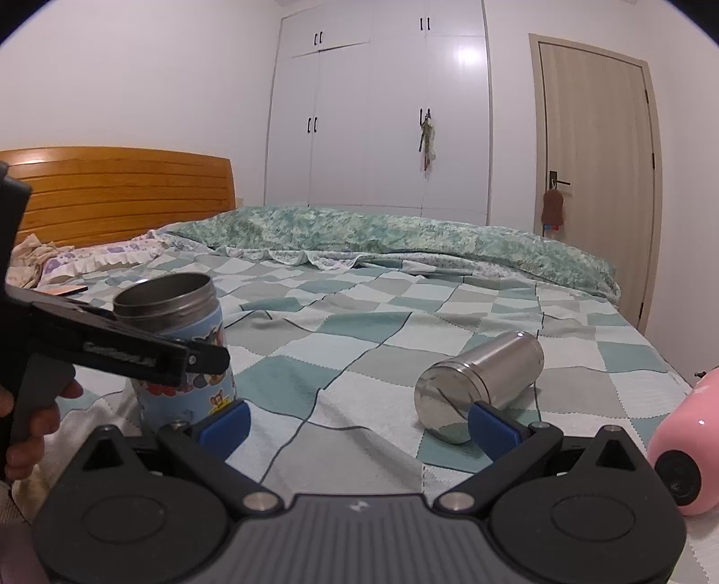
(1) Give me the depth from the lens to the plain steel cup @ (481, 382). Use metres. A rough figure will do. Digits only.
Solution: 0.23
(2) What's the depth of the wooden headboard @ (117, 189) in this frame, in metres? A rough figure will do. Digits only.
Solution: 1.26
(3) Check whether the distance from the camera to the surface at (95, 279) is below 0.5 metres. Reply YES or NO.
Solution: NO.
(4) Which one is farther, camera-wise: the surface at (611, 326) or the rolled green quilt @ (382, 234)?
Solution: rolled green quilt @ (382, 234)
